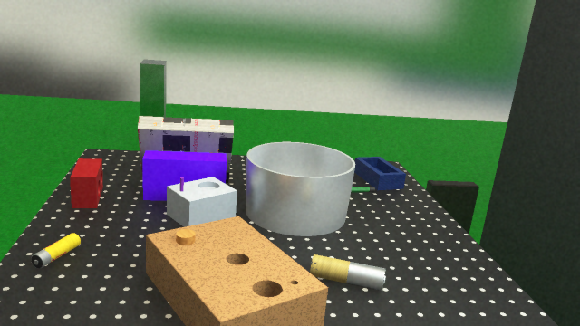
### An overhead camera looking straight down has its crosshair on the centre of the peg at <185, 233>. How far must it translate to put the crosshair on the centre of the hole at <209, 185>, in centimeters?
14.7

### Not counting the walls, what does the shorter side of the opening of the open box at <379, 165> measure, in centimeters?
2.8

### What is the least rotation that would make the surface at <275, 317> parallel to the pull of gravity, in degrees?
0

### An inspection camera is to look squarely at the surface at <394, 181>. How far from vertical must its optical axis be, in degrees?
90

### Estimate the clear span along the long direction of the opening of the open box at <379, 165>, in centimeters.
6.2

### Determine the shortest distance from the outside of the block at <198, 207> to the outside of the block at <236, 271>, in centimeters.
6.3

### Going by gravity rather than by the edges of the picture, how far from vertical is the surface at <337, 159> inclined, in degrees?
1

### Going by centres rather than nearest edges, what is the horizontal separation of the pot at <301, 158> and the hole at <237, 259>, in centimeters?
20.2

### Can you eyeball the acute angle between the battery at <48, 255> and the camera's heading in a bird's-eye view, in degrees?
18

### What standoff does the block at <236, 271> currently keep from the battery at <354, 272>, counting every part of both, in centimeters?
3.5

